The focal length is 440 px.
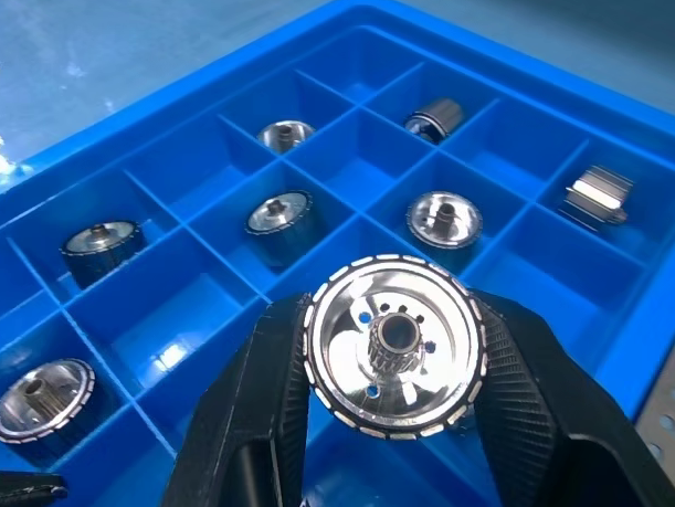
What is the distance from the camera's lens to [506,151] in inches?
8.98

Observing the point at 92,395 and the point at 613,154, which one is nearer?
the point at 92,395

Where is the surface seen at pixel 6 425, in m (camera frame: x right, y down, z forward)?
(-0.112, 0.059, 0.146)

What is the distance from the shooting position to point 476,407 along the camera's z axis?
0.087m

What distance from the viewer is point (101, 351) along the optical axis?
0.159 m

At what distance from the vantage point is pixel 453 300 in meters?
0.087

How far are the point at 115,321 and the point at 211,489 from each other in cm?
15.1

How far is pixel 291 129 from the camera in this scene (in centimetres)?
23.2

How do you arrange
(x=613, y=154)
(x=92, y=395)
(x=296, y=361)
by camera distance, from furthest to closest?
(x=613, y=154) > (x=92, y=395) > (x=296, y=361)

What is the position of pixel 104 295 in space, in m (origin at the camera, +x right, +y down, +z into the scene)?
(-0.093, 0.017, 0.172)

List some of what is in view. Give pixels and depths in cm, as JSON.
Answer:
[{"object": "shiny metal roller", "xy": [391, 371], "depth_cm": 8.2}]

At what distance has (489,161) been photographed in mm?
233

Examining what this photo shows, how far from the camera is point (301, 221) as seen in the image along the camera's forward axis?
0.641ft

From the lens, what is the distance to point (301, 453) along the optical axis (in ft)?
0.242

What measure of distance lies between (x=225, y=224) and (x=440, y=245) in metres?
0.097

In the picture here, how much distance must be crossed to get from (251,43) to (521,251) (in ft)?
0.556

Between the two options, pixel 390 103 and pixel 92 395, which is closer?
pixel 92 395
